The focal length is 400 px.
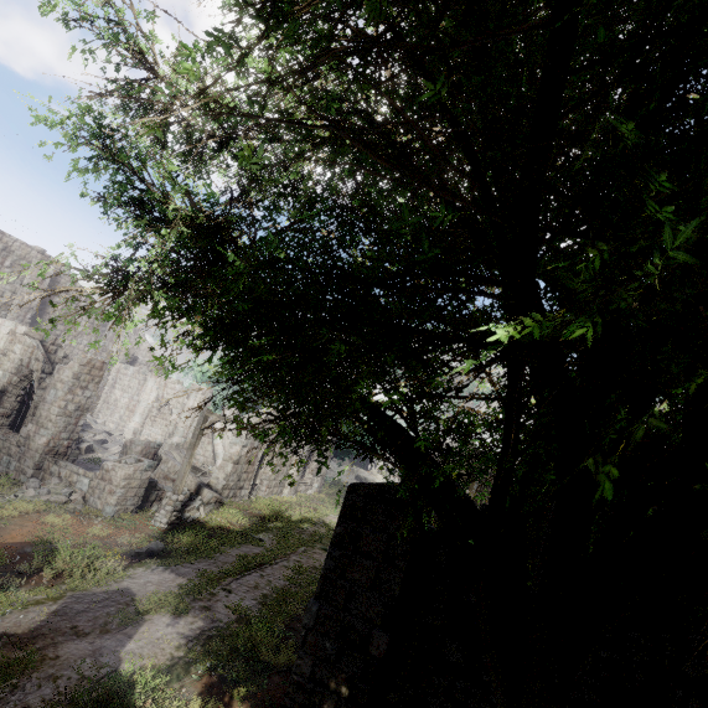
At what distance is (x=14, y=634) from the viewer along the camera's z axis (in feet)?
24.4

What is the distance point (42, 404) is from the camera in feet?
56.7

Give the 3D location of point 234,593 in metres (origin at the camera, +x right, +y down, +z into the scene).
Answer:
(-3.49, 7.01, 11.41)

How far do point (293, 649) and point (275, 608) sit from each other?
2.04 meters

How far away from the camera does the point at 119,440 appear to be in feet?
94.0

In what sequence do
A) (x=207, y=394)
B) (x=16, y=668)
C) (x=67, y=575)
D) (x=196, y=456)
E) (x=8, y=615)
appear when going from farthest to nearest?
(x=207, y=394), (x=196, y=456), (x=67, y=575), (x=8, y=615), (x=16, y=668)

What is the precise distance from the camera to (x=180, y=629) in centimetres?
892

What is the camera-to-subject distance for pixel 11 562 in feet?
32.5

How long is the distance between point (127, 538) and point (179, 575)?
284cm

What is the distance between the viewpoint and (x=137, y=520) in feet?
49.9

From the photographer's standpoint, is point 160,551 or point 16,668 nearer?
point 16,668

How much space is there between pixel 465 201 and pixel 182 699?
29.7ft

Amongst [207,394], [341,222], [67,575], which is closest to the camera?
[341,222]

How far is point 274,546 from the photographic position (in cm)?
1648

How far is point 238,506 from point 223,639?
12.8 metres

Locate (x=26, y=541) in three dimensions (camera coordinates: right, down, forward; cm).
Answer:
(-935, 536, 1118)

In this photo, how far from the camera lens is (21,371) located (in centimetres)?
1876

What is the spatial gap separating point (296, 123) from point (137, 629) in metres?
10.7

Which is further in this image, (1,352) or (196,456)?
(196,456)

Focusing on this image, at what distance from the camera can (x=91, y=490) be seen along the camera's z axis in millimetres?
15564

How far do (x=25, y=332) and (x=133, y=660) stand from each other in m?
18.2

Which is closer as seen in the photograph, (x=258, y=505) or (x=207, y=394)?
(x=258, y=505)

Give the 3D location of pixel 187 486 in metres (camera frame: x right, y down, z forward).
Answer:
(-8.47, 6.78, 20.00)
